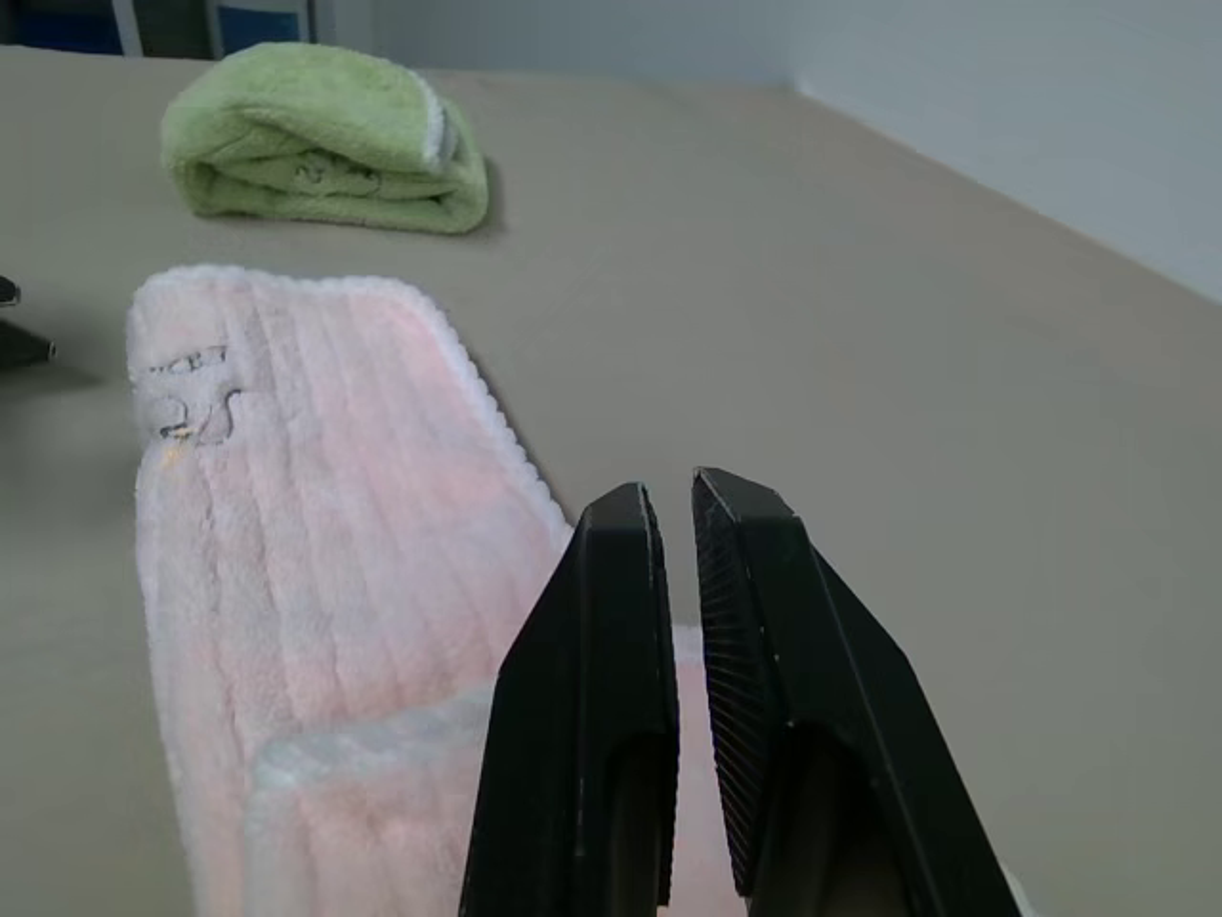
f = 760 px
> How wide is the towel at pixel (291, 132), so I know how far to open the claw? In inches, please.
6.2
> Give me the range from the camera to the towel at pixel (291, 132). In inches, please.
14.5
